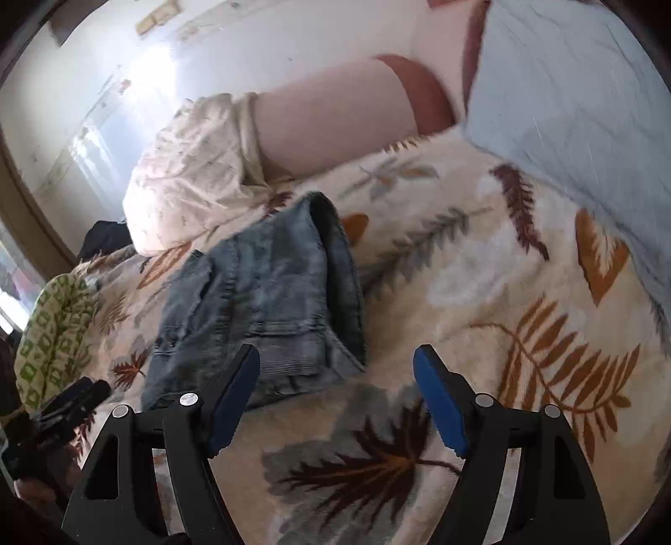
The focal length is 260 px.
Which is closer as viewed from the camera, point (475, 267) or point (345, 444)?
point (345, 444)

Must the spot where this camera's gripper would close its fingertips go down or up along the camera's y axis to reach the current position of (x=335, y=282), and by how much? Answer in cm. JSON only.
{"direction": "up", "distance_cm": 3.4}

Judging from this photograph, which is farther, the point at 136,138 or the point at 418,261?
the point at 136,138

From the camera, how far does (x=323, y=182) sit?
456 mm

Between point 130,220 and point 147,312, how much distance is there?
1.003 feet

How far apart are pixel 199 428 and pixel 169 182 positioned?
1.740 ft

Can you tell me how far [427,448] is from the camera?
5.34 inches

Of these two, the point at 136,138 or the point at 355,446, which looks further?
the point at 136,138

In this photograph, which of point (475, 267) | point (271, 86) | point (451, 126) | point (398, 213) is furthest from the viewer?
point (271, 86)

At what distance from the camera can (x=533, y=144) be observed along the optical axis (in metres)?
0.261

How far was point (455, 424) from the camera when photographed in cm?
6.6

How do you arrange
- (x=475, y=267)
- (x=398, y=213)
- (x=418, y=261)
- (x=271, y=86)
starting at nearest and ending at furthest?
(x=475, y=267)
(x=418, y=261)
(x=398, y=213)
(x=271, y=86)

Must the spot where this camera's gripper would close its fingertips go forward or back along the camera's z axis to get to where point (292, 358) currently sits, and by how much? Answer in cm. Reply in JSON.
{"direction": "forward", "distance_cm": 4.7}

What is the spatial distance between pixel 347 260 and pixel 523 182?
294 mm

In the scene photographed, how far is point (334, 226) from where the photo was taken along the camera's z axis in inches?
9.82

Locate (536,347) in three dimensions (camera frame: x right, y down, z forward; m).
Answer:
(0.155, 0.051, 0.147)

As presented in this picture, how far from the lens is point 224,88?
1.915 ft

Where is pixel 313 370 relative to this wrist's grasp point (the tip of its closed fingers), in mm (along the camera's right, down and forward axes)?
(-15, 26, 42)

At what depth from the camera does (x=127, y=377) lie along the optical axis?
0.274m

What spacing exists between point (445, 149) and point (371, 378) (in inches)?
16.78

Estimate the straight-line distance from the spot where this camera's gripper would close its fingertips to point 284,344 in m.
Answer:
0.068

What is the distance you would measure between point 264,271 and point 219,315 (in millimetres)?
59

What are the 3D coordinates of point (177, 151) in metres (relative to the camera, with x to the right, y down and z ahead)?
(-0.350, -0.287, 0.450)

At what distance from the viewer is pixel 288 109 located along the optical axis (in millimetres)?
461

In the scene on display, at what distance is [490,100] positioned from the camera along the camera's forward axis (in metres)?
0.305

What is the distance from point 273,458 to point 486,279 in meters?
0.236

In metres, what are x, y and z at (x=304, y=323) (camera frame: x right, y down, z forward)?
(-0.022, 0.034, 0.195)
